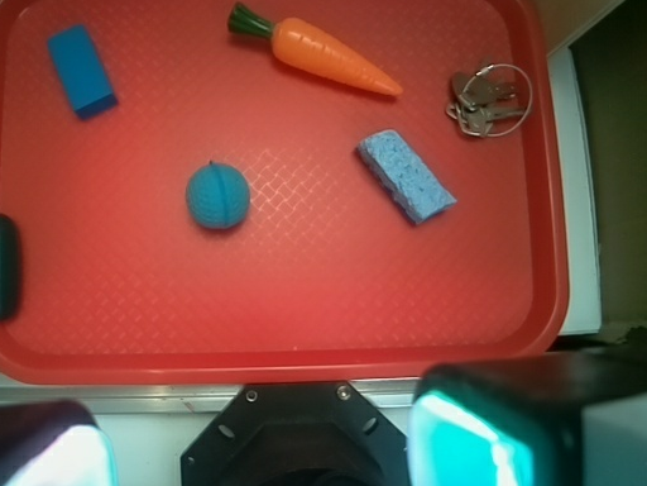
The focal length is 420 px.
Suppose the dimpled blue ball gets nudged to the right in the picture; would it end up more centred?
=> yes
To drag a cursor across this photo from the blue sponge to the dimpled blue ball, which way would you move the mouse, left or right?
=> left
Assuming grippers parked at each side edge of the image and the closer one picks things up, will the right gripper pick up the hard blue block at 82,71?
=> no
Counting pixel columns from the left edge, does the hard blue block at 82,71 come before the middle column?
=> yes
